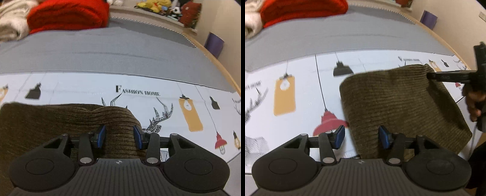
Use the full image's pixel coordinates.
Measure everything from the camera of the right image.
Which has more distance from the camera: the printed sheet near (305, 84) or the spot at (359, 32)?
The spot at (359, 32)
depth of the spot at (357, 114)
17cm
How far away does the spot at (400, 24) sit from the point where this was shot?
72cm
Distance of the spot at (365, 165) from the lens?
6cm
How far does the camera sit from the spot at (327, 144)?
8cm
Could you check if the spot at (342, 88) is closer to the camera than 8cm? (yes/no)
No
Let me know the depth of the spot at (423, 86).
23cm
